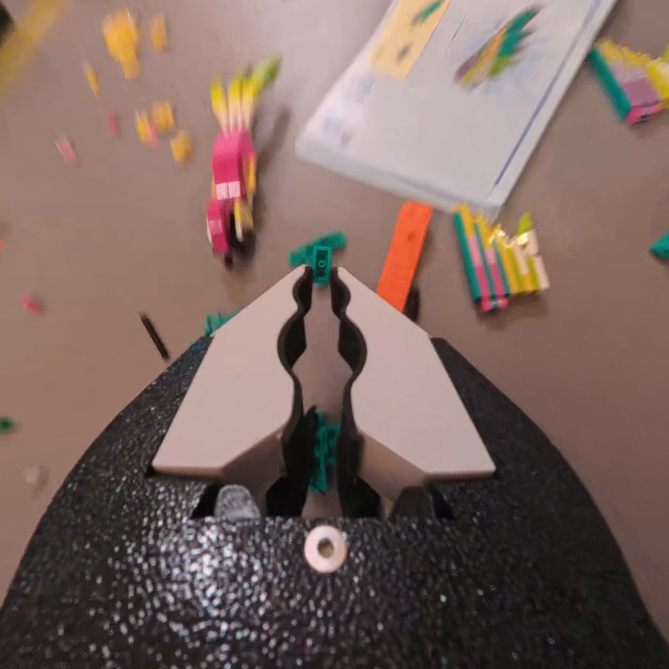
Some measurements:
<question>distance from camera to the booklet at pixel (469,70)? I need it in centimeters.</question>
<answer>about 20.5 cm</answer>
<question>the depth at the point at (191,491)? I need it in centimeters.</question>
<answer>about 6.2 cm</answer>
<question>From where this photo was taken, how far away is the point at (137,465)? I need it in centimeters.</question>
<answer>about 6.5 cm</answer>
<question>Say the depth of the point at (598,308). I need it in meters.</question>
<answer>about 0.166 m</answer>
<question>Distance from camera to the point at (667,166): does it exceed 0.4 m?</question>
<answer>nope</answer>
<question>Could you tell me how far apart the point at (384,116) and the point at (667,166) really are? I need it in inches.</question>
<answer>about 5.9 in</answer>
